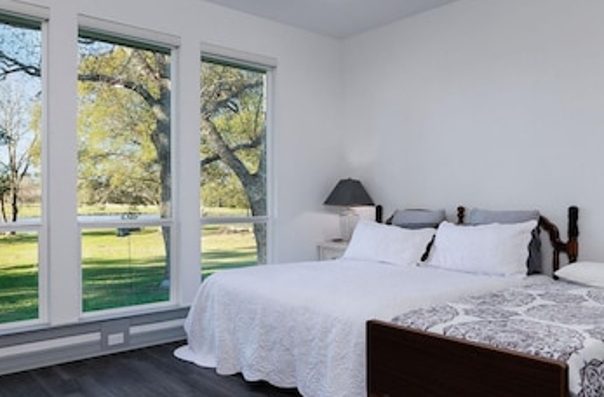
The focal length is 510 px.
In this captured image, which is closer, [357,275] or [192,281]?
[357,275]

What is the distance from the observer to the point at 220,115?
5101 millimetres

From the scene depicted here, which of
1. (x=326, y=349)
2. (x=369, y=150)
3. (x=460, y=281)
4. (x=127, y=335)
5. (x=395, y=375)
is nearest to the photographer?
(x=395, y=375)

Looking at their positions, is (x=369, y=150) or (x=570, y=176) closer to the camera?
(x=570, y=176)

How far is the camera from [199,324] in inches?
157

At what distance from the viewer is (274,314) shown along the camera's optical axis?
3265 millimetres

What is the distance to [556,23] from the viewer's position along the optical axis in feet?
13.0

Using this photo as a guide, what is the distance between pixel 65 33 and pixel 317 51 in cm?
258

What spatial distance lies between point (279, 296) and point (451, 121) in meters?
2.52

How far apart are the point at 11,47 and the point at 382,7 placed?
3.12m

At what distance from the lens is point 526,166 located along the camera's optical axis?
417cm

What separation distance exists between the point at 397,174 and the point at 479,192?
0.98 m

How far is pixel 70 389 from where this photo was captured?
137 inches

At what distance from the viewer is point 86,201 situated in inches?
168

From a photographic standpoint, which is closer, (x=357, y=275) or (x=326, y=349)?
(x=326, y=349)

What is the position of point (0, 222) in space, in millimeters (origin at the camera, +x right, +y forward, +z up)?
(-2200, 3936, -176)

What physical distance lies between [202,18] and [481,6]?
98.7 inches

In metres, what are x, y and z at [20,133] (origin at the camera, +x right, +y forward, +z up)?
(-2.11, 4.04, 0.49)

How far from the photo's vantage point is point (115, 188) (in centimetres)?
443

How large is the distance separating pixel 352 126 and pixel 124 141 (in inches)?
96.3

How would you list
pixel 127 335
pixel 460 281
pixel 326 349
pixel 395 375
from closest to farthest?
1. pixel 395 375
2. pixel 326 349
3. pixel 460 281
4. pixel 127 335

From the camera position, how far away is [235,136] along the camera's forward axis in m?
5.22

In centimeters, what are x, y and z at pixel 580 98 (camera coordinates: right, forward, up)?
(214, 383, 77)
